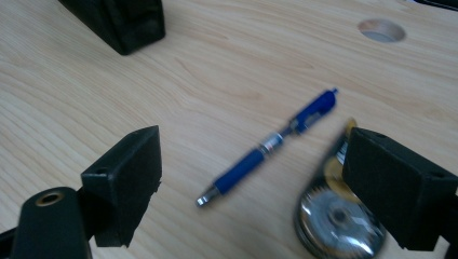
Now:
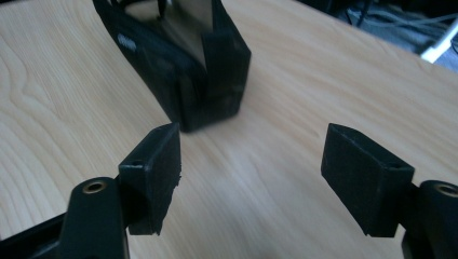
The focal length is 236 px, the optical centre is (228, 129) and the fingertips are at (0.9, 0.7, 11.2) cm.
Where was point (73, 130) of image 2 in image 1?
[32, 70]
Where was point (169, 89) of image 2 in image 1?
[98, 11]
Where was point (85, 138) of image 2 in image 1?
[44, 73]
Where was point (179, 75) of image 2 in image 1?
out of view
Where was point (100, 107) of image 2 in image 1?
[51, 53]
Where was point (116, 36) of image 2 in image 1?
out of view
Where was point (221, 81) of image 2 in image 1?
[137, 1]
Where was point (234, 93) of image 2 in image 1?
[154, 15]
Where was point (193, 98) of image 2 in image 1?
[120, 16]
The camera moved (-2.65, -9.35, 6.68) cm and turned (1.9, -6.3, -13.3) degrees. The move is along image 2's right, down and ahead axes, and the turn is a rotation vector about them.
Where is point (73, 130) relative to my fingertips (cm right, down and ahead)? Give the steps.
In image 1: (32, 70)
Lens distortion: small
Corrected for the turn = (32, 70) rotated by (-1.9, 6.3, 13.3) degrees = (90, 45)
Parallax in y = 45 - 130 = -85 px
Pixels from centre = 45 - 129 = -84 px
Depth = (focal length × move down - pixels from centre × move ahead) / parallax = (236 × (-9.35) - (-84) × 6.68) / (-85) = (-2206.6 - (-561.12)) / (-85) = -1645.48 / (-85) = 19.4 cm
Right of the camera ≈ -12.9 cm
Down from the camera ≈ 0.1 cm
Offset = (right, down, depth) - fingertips = (-12.9, 0.1, 19.4) - (0.9, 0.7, 11.2) = (-13.8, -0.6, 8.2) cm
Between the fingers? no
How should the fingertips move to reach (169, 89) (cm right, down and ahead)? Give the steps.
In image 1: (98, 11)
Lens distortion: small
Corrected for the turn = (98, 11) rotated by (-1.9, 6.3, 13.3) degrees = (159, 4)
Parallax in y = 4 - 89 = -85 px
Pixels from centre = 4 - 129 = -125 px
Depth = (focal length × move down - pixels from centre × move ahead) / parallax = (236 × (-9.35) - (-125) × 6.68) / (-85) = (-2206.6 - (-835)) / (-85) = -1371.6 / (-85) = 16.1 cm
Right of the camera = (x - centre x) × depth / focal length = (169 - 228) × 16.1 / 236 = -4.0 cm
Down from the camera = (y - centre y) × depth / focal length = (89 - 129) × 16.1 / 236 = -2.7 cm
Offset = (right, down, depth) - fingertips = (-4.0, -2.7, 16.1) - (0.9, 0.7, 11.2) = (-4.9, -3.4, 4.9) cm
Between the fingers? no
